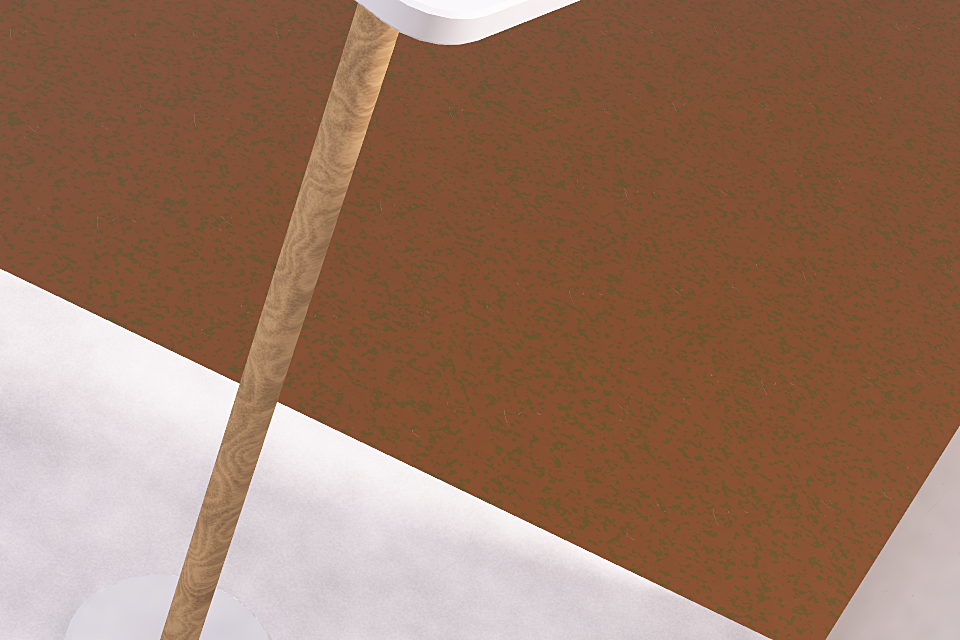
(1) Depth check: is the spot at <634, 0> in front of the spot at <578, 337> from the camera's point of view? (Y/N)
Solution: N
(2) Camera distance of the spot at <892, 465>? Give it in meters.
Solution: 2.15
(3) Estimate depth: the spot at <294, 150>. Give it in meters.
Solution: 2.24
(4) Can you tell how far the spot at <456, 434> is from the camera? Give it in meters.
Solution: 1.98
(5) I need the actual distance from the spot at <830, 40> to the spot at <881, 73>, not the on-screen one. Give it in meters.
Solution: 0.09
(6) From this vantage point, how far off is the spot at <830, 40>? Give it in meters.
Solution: 2.80
